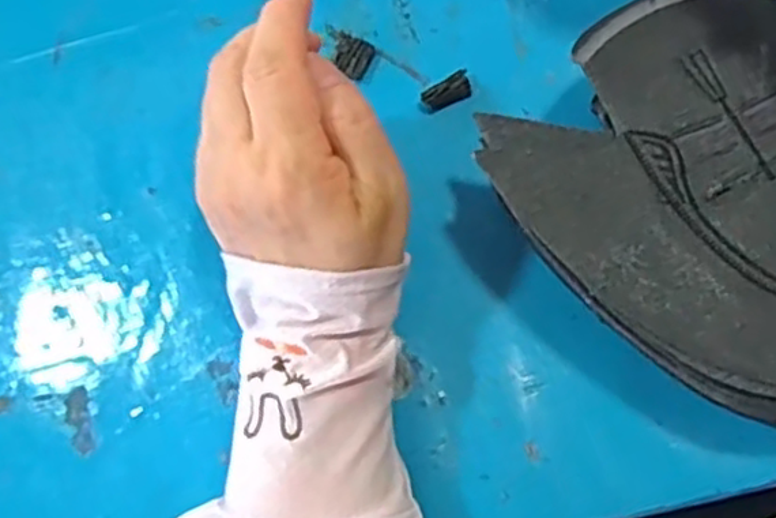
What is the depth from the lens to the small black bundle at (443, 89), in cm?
39.8
